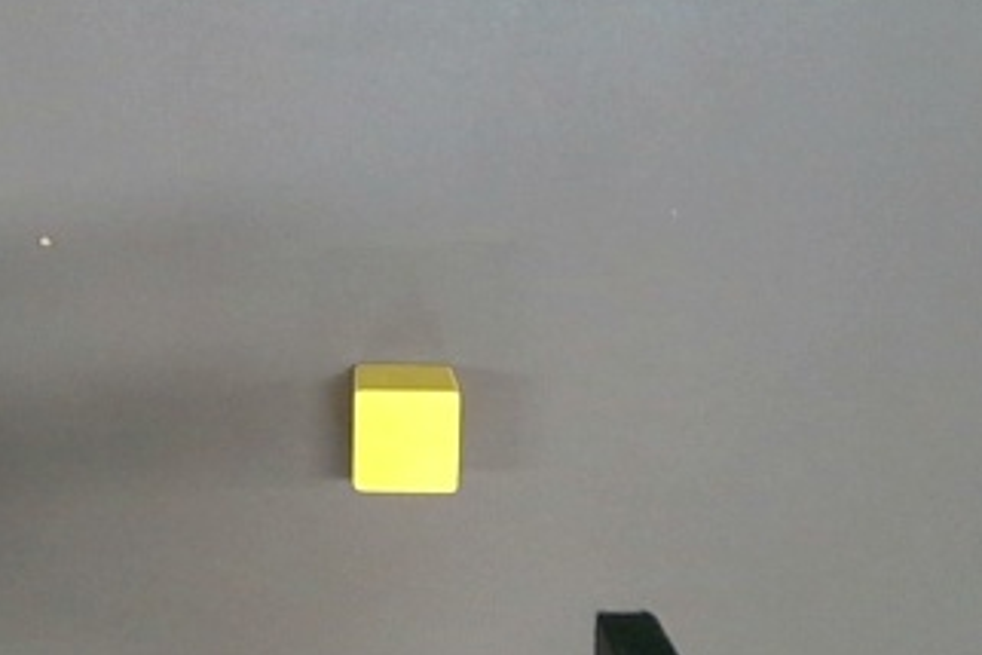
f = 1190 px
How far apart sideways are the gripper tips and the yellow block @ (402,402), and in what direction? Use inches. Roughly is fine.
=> Right 2 in.
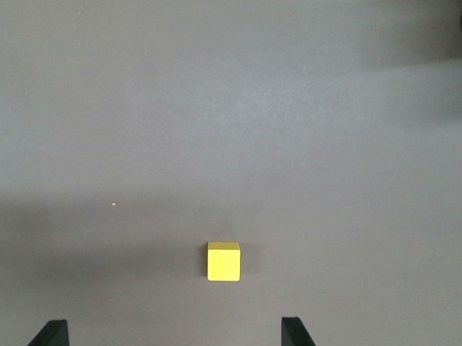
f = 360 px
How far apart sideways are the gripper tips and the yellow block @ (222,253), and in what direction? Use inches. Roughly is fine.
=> Right 2 in.
